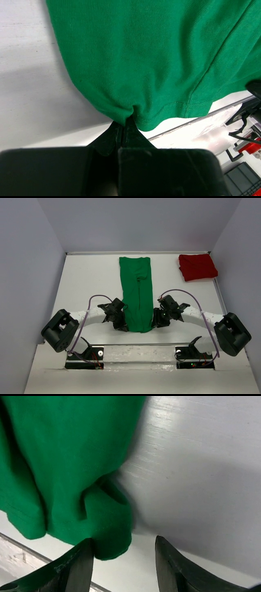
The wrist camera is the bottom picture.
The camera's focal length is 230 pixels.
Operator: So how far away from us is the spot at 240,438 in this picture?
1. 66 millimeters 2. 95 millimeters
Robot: 2
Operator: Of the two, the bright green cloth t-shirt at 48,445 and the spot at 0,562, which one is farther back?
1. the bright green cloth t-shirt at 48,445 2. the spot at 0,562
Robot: 2
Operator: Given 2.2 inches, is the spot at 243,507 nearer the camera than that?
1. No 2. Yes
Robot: 1
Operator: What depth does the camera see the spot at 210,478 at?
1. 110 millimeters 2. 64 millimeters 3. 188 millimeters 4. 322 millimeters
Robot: 1
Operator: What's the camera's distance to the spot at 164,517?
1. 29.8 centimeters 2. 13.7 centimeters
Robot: 2
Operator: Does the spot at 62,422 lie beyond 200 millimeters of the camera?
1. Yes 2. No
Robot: 2
